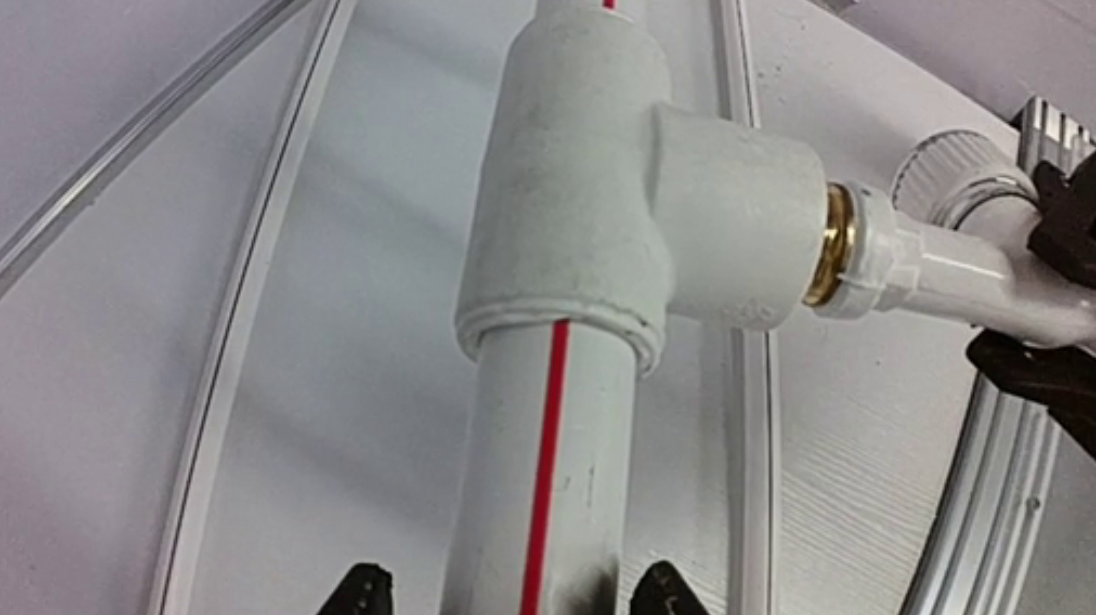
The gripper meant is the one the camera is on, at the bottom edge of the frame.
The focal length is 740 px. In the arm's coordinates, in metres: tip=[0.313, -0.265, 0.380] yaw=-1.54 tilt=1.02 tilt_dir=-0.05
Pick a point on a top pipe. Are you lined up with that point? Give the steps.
Top pipe: pixel (536, 577)
Going straight down, the gripper lands at: (523, 590)
Error right in the picture: about 0.001 m
Error up in the picture: about 0.001 m
Picture right, in the arm's axes = (cos(yaw), sin(yaw)) = (cos(-1.54), sin(-1.54)) = (0.031, -1.000)
Picture up, in the arm's axes = (-sin(yaw), cos(yaw)) = (1.000, 0.031)
Move = error right * picture right + error up * picture up = 0.001 * (0.031, -1.000) + 0.001 * (1.000, 0.031) = (0.001, -0.001) m
Target = tip + move = (0.313, -0.265) + (0.001, -0.001) = (0.314, -0.266) m
Distance to move = sqrt(0.001^2 + (-0.001)^2) = 0.001 m
Lined up (within 0.02 m)? 0.001 < 0.02, so yes
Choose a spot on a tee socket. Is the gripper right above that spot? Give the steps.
Tee socket: pixel (713, 219)
Going straight down, the gripper lands at: (523, 590)
Error right in the picture: about 0.030 m
Error up in the picture: about 0.056 m
Picture right, in the arm's axes = (cos(yaw), sin(yaw)) = (cos(-1.54), sin(-1.54)) = (0.031, -1.000)
Picture up, in the arm's axes = (-sin(yaw), cos(yaw)) = (1.000, 0.031)
Move = error right * picture right + error up * picture up = 0.030 * (0.031, -1.000) + 0.056 * (1.000, 0.031) = (0.057, -0.028) m
Target = tip + move = (0.313, -0.265) + (0.057, -0.028) = (0.370, -0.293) m
Distance to move = sqrt(0.057^2 + (-0.028)^2) = 0.064 m
Lined up (within 0.02 m)? 0.064 >= 0.02, so no
